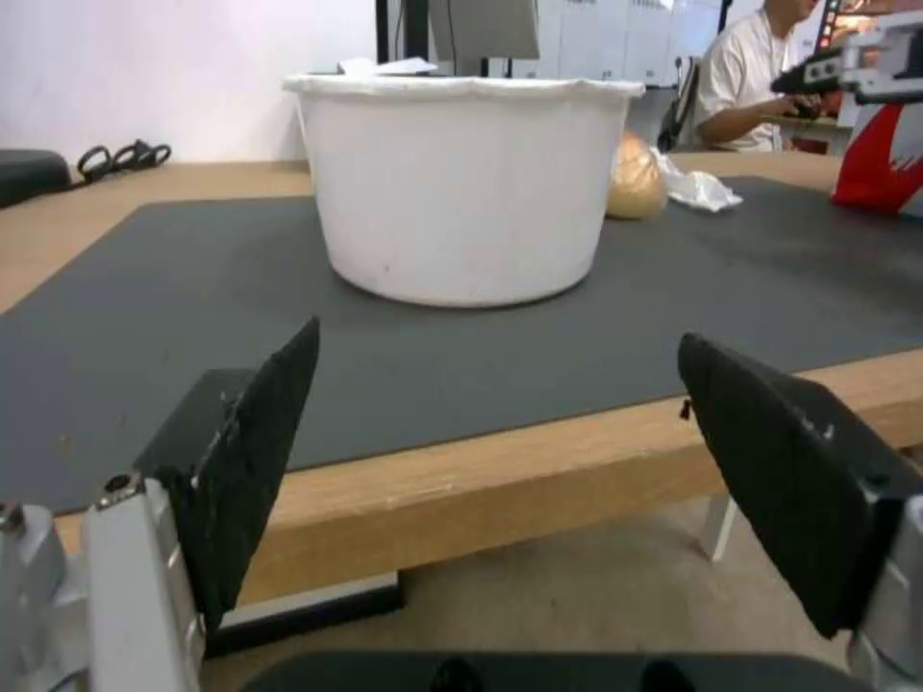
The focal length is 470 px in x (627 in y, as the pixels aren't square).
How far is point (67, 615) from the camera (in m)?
0.068
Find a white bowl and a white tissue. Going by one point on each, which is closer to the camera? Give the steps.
White bowl: at (462, 188), depth ≈ 24.7 cm
White tissue: at (700, 190), depth ≈ 52.1 cm
Comparison: 24.7 < 52.1
Closer: white bowl
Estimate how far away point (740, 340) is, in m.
0.263
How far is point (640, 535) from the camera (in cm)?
130.1
